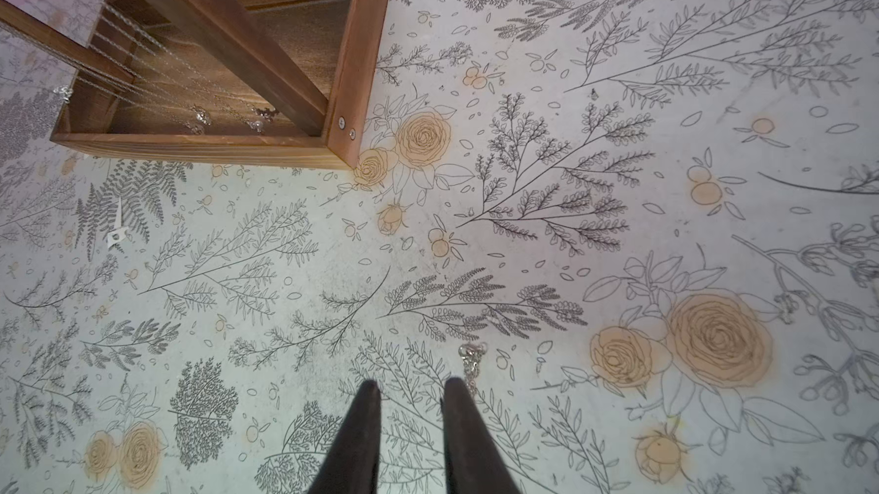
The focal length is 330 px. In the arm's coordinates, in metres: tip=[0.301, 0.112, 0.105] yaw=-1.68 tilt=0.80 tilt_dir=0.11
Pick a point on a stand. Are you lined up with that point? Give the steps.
Stand: pixel (345, 75)
Where the gripper would land if lowered straight down: (447, 361)
Gap right in the image ≈ -0.056 m
Gap up in the image ≈ 0.160 m
Image right, in the arm's axes = (cos(yaw), sin(yaw)) = (cos(-1.68), sin(-1.68)) = (-0.109, -0.994)
Image up, in the arm's axes = (-sin(yaw), cos(yaw)) = (0.994, -0.109)
Move = gap right × image right + gap up × image up = -0.056 × (-0.109, -0.994) + 0.160 × (0.994, -0.109) = (0.165, 0.038) m
Target = tip + move = (0.301, 0.112) + (0.165, 0.038) = (0.466, 0.150) m
Distance to move = √(0.165² + 0.038²) = 0.169 m
Lined up (within 0.02 m)? 0.169 ≥ 0.02, so no
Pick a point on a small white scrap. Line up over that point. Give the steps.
Small white scrap: pixel (118, 229)
Where the gripper would land if lowered straight down: (447, 361)
Gap right in the image ≈ -0.265 m
Gap up in the image ≈ 0.084 m
Image right, in the arm's axes = (cos(yaw), sin(yaw)) = (cos(-1.68), sin(-1.68)) = (-0.109, -0.994)
Image up, in the arm's axes = (-sin(yaw), cos(yaw)) = (0.994, -0.109)
Move = gap right × image right + gap up × image up = -0.265 × (-0.109, -0.994) + 0.084 × (0.994, -0.109) = (0.112, 0.254) m
Target = tip + move = (0.301, 0.112) + (0.112, 0.254) = (0.413, 0.366) m
Distance to move = √(0.112² + 0.254²) = 0.278 m
Lined up before the move (within 0.02 m)? 0.278 ≥ 0.02, so no
